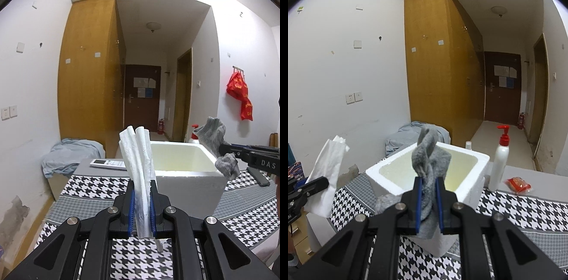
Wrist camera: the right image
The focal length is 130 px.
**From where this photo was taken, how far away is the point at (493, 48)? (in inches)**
About 104.6 inches.

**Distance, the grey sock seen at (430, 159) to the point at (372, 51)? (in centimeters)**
About 139.1 centimeters.

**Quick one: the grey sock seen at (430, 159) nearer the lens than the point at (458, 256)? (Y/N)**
Y.

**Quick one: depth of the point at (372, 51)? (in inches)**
About 39.9 inches.

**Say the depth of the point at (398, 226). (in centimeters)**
About 6.3 centimeters.

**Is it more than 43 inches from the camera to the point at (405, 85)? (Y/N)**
Y.

